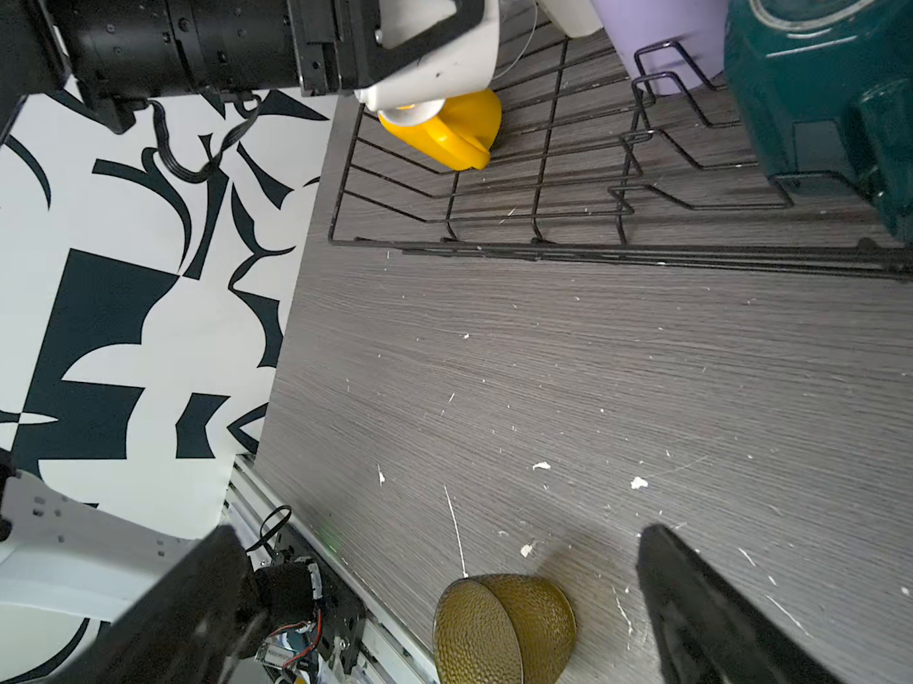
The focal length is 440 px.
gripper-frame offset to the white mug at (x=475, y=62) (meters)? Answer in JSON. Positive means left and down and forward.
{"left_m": -0.014, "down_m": -0.084, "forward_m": 0.223}
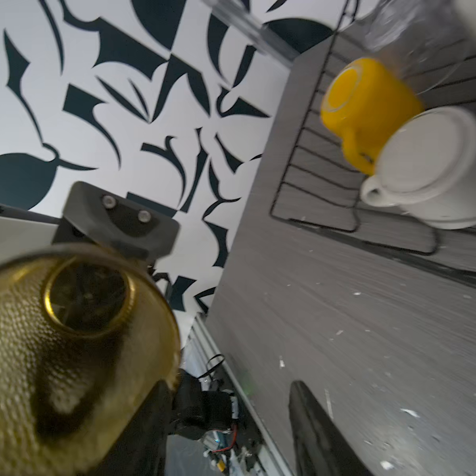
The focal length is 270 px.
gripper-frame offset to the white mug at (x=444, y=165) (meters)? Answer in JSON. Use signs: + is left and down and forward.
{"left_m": -0.164, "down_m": -0.044, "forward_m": 0.150}
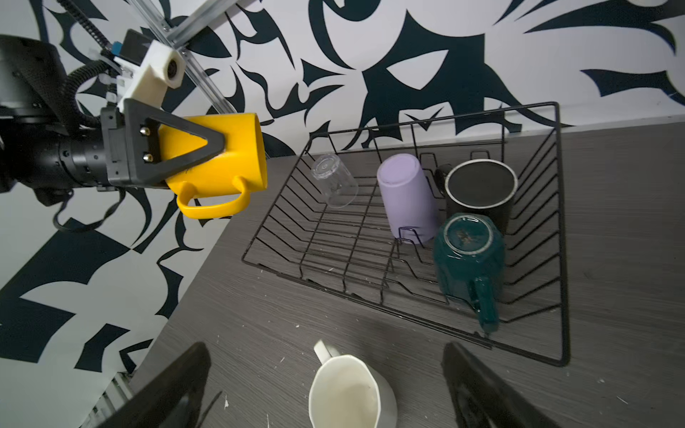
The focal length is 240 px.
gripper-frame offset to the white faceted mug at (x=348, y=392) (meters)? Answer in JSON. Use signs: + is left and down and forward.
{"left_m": -0.023, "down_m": 0.259, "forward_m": 0.130}
